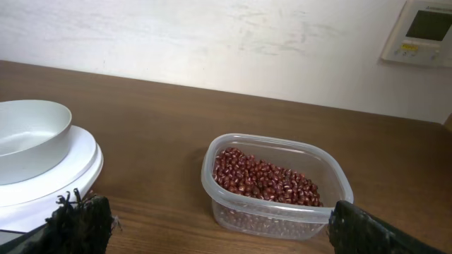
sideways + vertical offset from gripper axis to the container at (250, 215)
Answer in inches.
1.0 inches to the right, then 4.2 inches down

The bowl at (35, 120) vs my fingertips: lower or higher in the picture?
Higher

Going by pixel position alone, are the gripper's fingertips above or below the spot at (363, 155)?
Below

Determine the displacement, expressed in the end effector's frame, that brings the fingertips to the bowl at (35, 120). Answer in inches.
9.9 inches to the left, then 1.8 inches down, then 8.0 inches forward

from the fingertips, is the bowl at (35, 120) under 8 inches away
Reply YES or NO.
NO

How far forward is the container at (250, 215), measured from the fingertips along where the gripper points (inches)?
Approx. 4.0 inches

